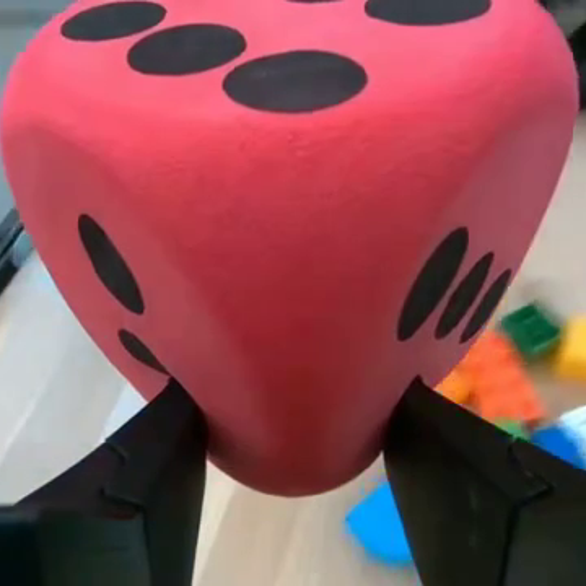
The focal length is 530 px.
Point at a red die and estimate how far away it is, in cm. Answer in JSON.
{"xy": [284, 157], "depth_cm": 5.4}
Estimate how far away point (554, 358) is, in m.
0.353
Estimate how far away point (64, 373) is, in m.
0.444
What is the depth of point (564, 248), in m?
0.409
